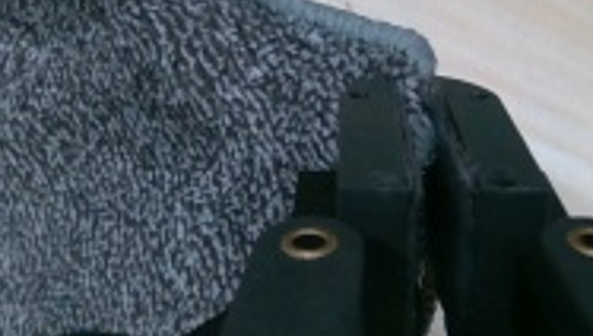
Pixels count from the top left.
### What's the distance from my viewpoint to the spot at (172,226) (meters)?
Around 0.110 meters.

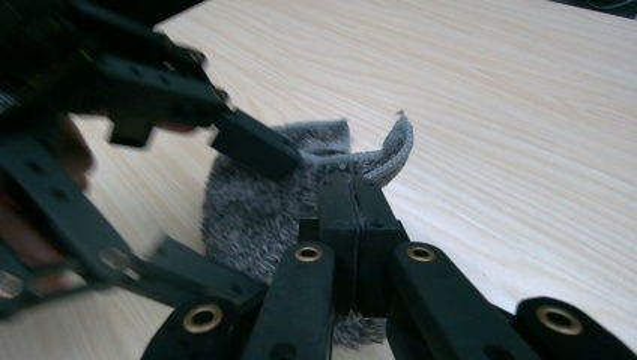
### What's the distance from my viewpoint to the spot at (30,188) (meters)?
Around 0.086 meters.

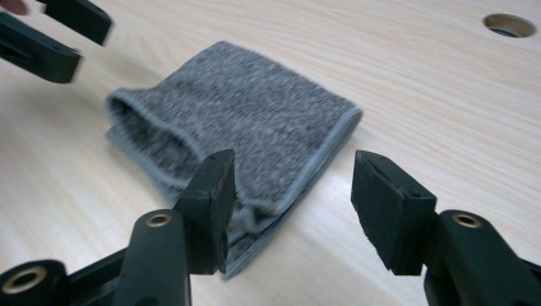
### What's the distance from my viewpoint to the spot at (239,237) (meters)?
Around 0.167 meters.

